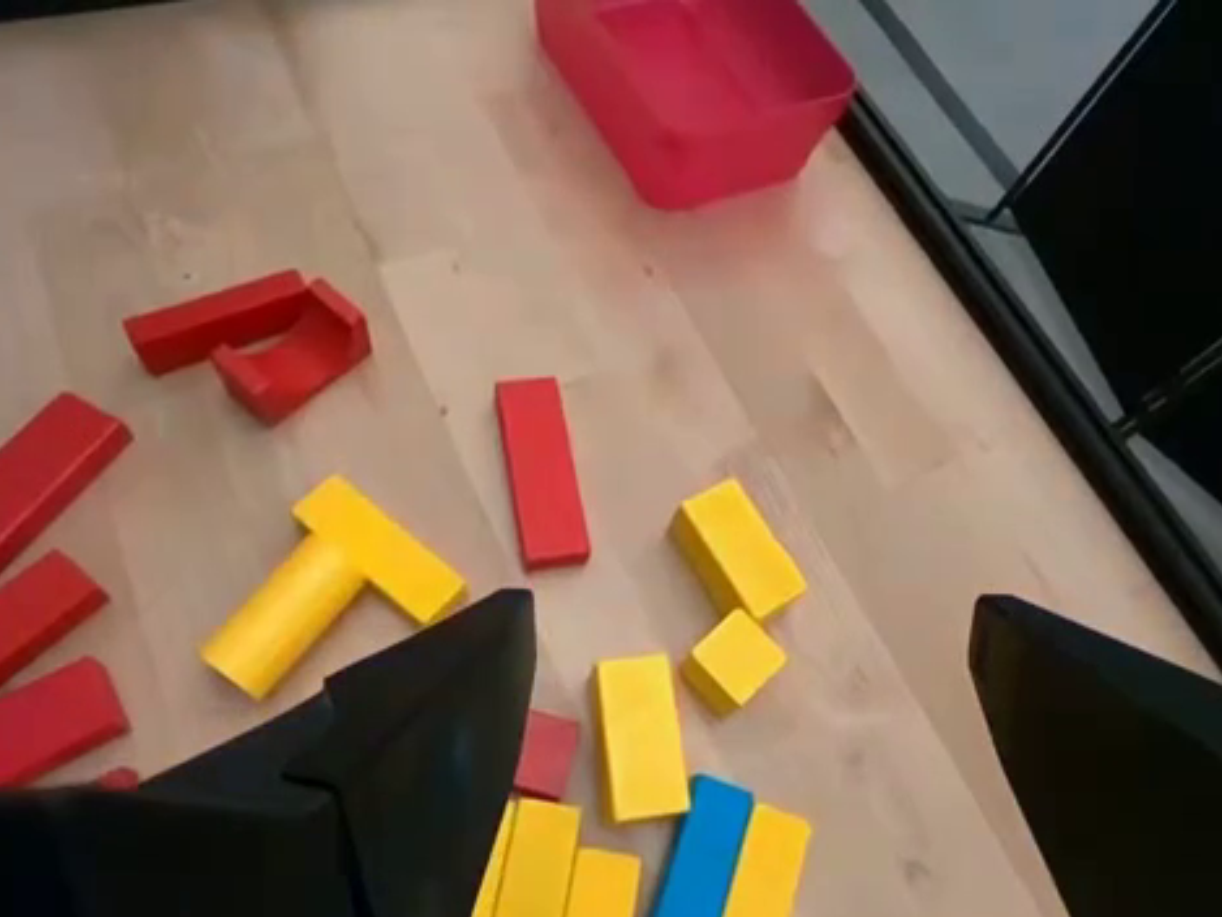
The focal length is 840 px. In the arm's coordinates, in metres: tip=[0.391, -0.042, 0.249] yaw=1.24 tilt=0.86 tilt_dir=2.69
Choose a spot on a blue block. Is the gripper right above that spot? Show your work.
Blue block: at (707, 847)
Going straight down, the gripper lands at: (628, 813)
Gap right in the image: about 0.032 m
Gap up in the image: about -0.010 m
Image right, in the arm's axes = (cos(yaw), sin(yaw)) = (cos(1.24), sin(1.24)) = (0.325, 0.946)
Image up, in the arm's axes = (-sin(yaw), cos(yaw)) = (-0.946, 0.325)
Move = gap right * image right + gap up * image up = 0.032 * (0.325, 0.946) + (-0.010) * (-0.946, 0.325) = (0.020, 0.027) m
Target = tip + move = (0.391, -0.042) + (0.020, 0.027) = (0.411, -0.015) m
Length of the move = sqrt(0.020^2 + 0.027^2) = 0.034 m
Lined up (within 0.02 m)? 0.034 >= 0.02, so no
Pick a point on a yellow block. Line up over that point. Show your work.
Yellow block: at (642, 751)
Going straight down, the gripper lands at: (628, 813)
Gap right in the image: about 0.004 m
Gap up in the image: about 0.022 m
Image right, in the arm's axes = (cos(yaw), sin(yaw)) = (cos(1.24), sin(1.24)) = (0.325, 0.946)
Image up, in the arm's axes = (-sin(yaw), cos(yaw)) = (-0.946, 0.325)
Move = gap right * image right + gap up * image up = 0.004 * (0.325, 0.946) + 0.022 * (-0.946, 0.325) = (-0.020, 0.011) m
Target = tip + move = (0.391, -0.042) + (-0.020, 0.011) = (0.371, -0.031) m
Length of the move = sqrt((-0.020)^2 + 0.011^2) = 0.023 m
Already lined up (within 0.02 m)? 0.023 >= 0.02, so no
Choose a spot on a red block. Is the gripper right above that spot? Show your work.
Red block: at (6, 504)
Going straight down, the gripper lands at: (628, 813)
Gap right in the image: about -0.251 m
Gap up in the image: about 0.107 m
Image right, in the arm's axes = (cos(yaw), sin(yaw)) = (cos(1.24), sin(1.24)) = (0.325, 0.946)
Image up, in the arm's axes = (-sin(yaw), cos(yaw)) = (-0.946, 0.325)
Move = gap right * image right + gap up * image up = -0.251 * (0.325, 0.946) + 0.107 * (-0.946, 0.325) = (-0.183, -0.203) m
Target = tip + move = (0.391, -0.042) + (-0.183, -0.203) = (0.208, -0.245) m
Length of the move = sqrt((-0.183)^2 + (-0.203)^2) = 0.273 m
Lined up (within 0.02 m)? 0.273 >= 0.02, so no
